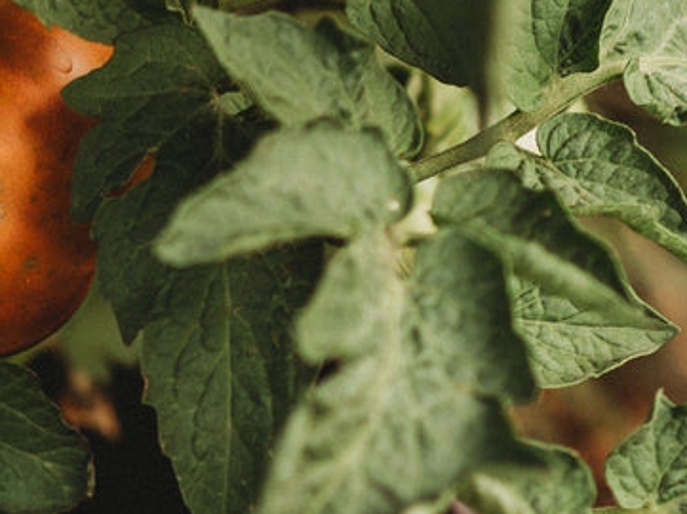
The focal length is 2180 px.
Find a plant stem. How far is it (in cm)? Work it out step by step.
Location: (512, 124)
Endpoints: (412, 177), (617, 67)
Size in the image = √((617 − 412)² + (177 − 67)²) = 233 px
Actual size ≈ 4.8 cm
Depth = focal length × actual size ÷ size in the image = 2180 × 4.8 ÷ 233 = 44.9 cm
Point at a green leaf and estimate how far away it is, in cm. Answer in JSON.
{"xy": [343, 478], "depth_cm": 35.1}
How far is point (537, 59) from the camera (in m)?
0.454
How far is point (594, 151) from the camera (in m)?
0.444
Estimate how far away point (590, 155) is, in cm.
44.5
